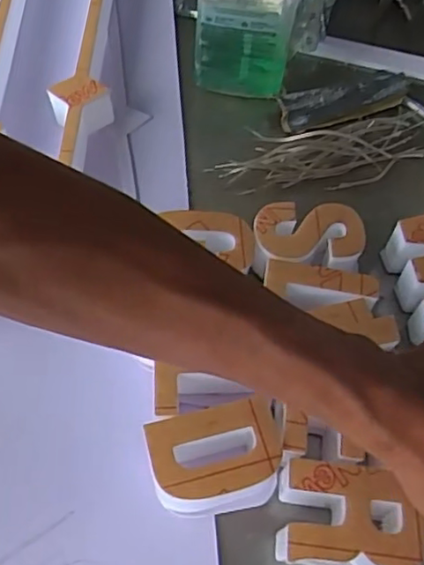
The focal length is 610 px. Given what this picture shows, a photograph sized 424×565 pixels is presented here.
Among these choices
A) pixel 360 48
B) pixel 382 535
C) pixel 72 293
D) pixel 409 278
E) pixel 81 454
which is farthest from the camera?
pixel 360 48

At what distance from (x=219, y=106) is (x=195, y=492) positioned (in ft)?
1.256

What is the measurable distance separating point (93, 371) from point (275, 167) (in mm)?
244

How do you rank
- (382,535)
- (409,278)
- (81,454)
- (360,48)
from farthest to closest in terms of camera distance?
1. (360,48)
2. (409,278)
3. (81,454)
4. (382,535)

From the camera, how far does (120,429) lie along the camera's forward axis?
17.45 inches

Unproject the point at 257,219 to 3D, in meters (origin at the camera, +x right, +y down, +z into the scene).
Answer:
(0.036, -0.051, 0.489)

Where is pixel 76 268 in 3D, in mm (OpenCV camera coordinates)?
(-56, -6, 248)

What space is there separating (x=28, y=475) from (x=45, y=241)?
0.804 ft

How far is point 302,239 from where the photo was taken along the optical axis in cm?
48.2

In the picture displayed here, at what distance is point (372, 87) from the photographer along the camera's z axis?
0.611 meters

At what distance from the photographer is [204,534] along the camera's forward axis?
0.411 m

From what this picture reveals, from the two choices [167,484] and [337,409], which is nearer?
[337,409]

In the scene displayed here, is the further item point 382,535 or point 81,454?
point 81,454

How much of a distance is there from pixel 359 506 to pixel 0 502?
0.231 metres

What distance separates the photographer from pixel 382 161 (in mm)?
580

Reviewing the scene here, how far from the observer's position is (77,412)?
0.450 m

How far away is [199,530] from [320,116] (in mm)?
394

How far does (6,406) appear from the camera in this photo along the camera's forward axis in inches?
17.65

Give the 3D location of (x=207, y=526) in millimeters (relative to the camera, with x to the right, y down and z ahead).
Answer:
(-4, 157, 412)

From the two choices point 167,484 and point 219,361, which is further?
point 167,484

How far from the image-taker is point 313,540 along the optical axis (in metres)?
0.378

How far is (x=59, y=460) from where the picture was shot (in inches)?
17.06

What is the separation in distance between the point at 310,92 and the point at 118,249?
404mm
